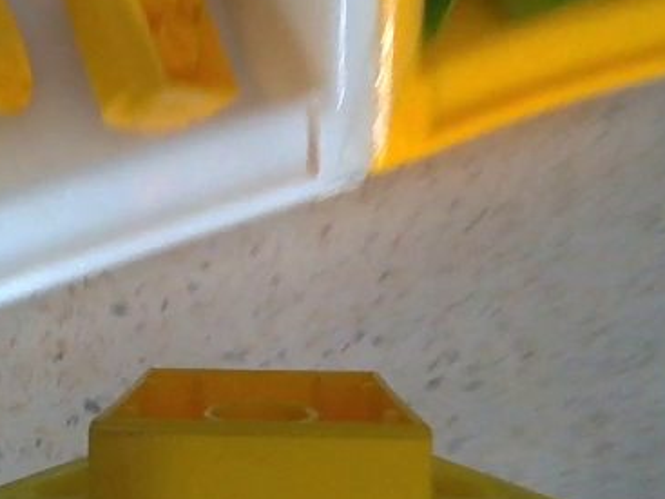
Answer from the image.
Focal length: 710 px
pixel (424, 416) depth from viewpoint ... 0.210m
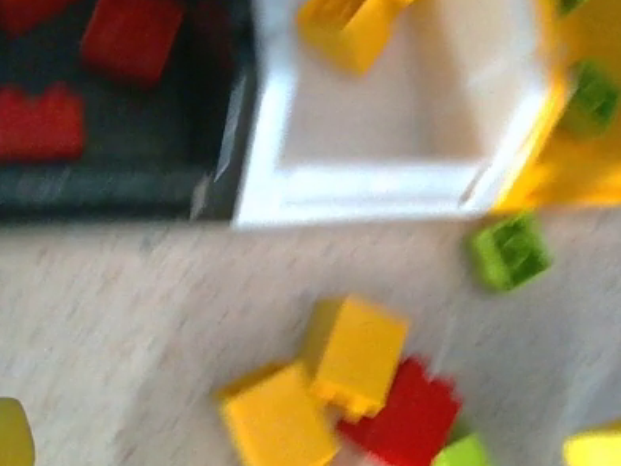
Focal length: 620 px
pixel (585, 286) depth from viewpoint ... 0.339m
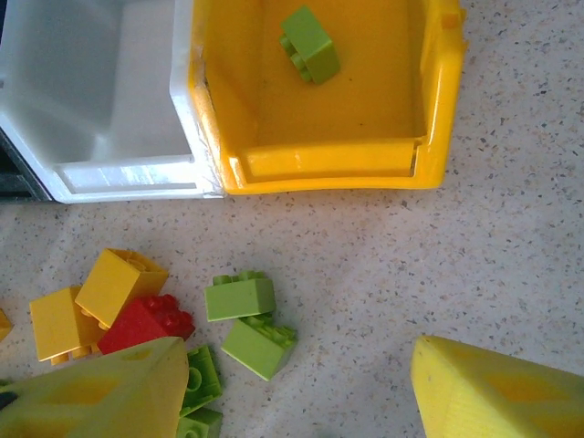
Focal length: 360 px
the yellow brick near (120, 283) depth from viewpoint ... 0.214m
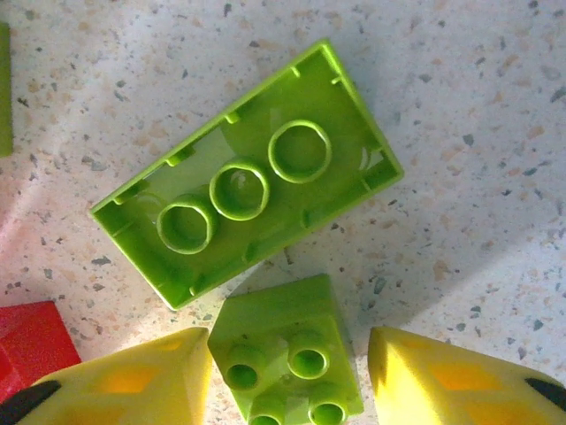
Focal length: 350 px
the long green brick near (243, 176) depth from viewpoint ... 0.079m
